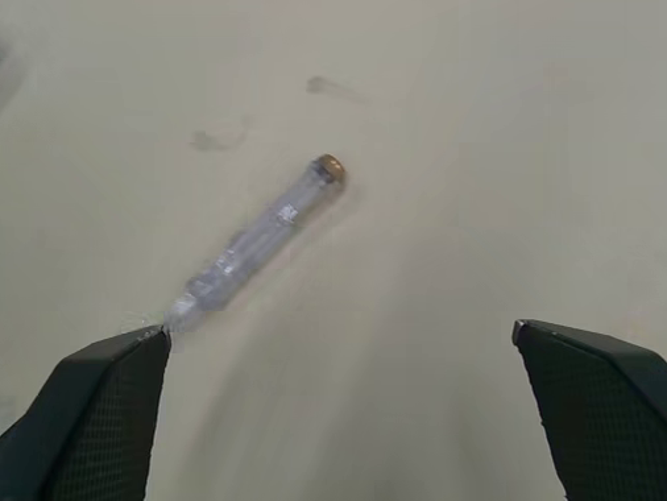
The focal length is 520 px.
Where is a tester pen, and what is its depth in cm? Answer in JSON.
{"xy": [260, 241], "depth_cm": 19.1}
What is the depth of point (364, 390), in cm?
16.9
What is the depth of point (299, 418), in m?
0.17
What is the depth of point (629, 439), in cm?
6.9
